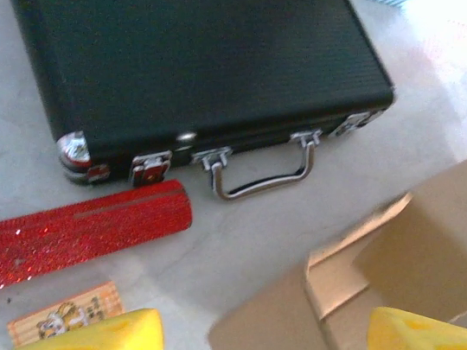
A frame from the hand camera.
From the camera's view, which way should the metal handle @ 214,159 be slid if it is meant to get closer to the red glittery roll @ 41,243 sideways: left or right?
left
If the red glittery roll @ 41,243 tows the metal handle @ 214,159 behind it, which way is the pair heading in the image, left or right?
left
